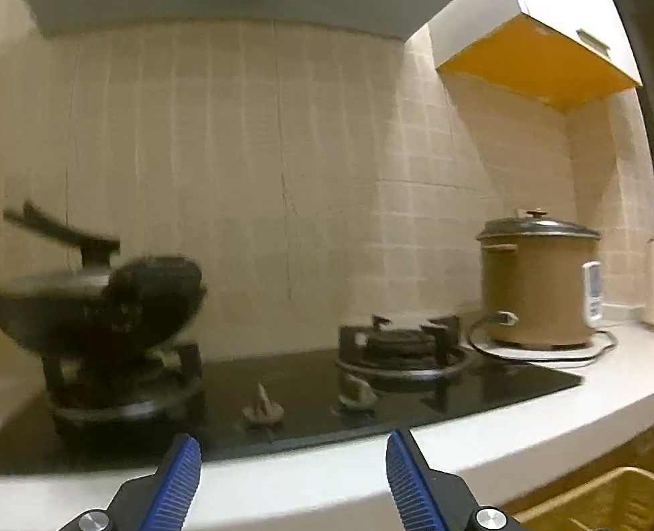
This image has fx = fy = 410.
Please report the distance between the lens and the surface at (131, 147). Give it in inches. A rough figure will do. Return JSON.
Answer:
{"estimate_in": 30}
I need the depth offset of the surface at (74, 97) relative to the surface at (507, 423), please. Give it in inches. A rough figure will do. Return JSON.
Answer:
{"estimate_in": 14}
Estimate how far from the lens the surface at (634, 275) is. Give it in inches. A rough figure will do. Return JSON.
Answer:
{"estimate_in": 39}
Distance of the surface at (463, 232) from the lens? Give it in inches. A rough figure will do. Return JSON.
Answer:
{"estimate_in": 40}
